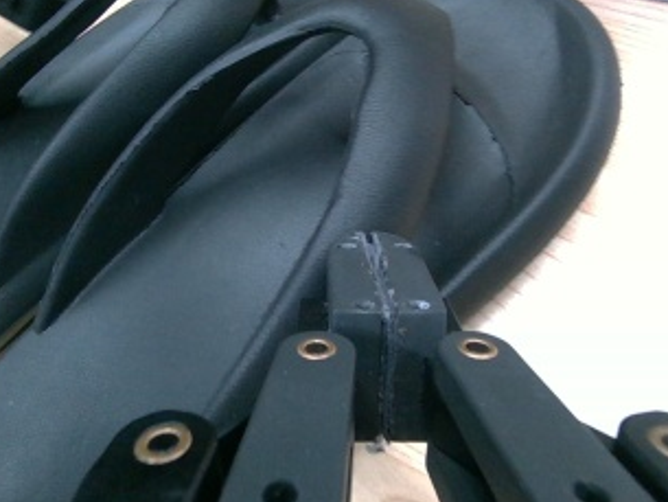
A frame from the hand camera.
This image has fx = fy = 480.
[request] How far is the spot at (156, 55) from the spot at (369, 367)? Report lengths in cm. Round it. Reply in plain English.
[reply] 14 cm or so.
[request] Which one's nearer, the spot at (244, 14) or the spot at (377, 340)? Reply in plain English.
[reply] the spot at (377, 340)
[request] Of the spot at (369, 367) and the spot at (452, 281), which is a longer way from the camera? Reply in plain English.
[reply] That would be the spot at (452, 281).
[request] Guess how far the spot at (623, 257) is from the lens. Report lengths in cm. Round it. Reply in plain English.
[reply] Estimated at 15 cm.
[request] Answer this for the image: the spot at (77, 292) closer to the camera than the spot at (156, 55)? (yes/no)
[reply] no
